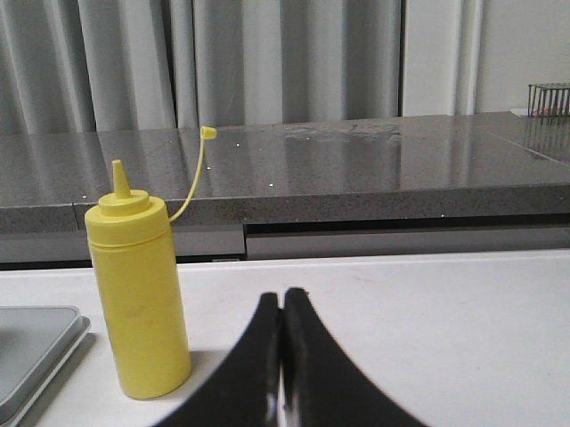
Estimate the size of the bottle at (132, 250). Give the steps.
Actual size ~ 20.2 cm
Opposite edges: (114, 160), (161, 394)
Size in pixels = sqrt((161 - 114)**2 + (394 - 160)**2) = 239 px
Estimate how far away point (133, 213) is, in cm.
33.6
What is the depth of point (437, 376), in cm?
38.1
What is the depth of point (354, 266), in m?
0.578
